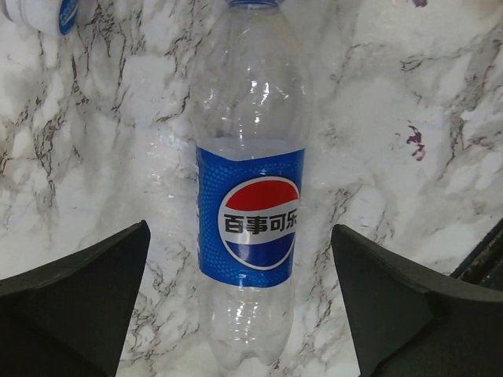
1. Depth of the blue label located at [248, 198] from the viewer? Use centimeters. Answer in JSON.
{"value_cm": 15.7}
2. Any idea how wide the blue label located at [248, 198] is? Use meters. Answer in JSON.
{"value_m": 0.055}
